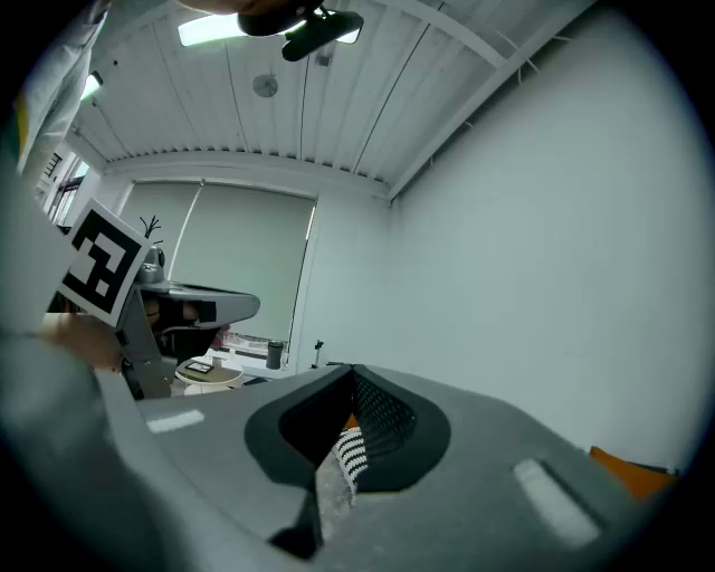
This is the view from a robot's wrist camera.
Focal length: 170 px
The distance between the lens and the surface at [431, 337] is 122 centimetres.
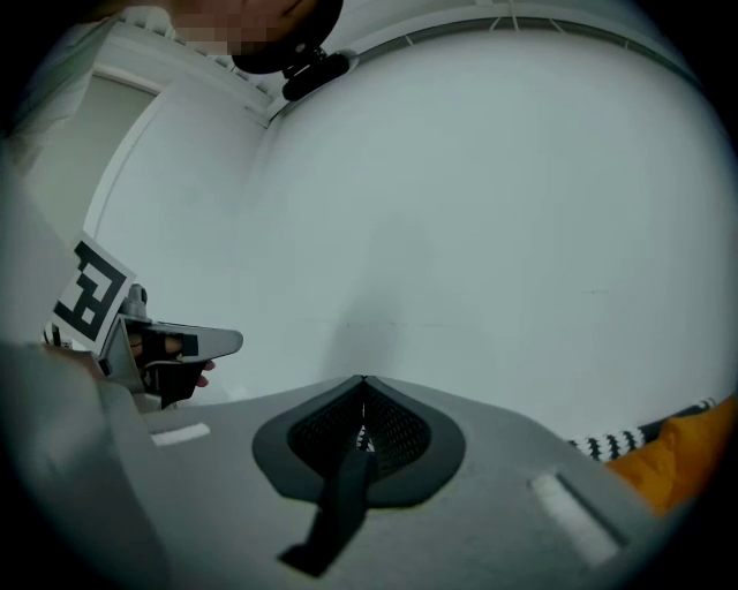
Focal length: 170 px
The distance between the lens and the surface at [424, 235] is 44 centimetres.
